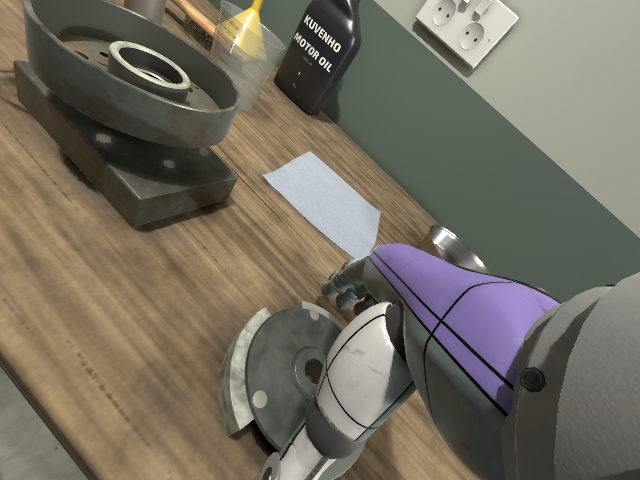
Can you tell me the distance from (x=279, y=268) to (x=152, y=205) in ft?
0.351

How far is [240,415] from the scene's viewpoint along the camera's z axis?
129 mm

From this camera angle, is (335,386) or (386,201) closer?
(335,386)

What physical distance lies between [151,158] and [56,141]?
0.214 feet

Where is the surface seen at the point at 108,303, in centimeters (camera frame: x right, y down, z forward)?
(-11.7, 3.5, 14.3)

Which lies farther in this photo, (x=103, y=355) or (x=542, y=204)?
(x=542, y=204)

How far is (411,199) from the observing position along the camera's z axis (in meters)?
0.594

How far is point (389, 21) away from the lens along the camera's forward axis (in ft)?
1.681

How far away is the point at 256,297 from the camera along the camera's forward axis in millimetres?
199

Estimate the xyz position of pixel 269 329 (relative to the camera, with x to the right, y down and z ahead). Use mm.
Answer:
(-32, 56, 163)

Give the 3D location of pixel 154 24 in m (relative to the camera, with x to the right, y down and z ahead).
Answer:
(-0.126, -0.164, 0.197)

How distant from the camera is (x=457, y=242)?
46.3 centimetres

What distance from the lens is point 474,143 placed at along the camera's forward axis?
51.8 centimetres

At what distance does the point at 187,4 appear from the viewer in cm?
43.0

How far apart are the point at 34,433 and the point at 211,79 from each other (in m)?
0.965

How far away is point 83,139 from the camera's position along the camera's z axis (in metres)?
0.164

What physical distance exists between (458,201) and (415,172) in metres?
0.113

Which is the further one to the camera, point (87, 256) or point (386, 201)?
point (386, 201)

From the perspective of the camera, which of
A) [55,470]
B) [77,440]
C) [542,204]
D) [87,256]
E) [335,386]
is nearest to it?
[335,386]

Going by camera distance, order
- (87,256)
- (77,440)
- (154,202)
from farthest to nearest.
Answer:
(154,202) → (87,256) → (77,440)

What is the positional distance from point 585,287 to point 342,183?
1.755 ft

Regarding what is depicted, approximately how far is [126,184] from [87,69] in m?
0.060

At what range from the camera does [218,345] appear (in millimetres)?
162
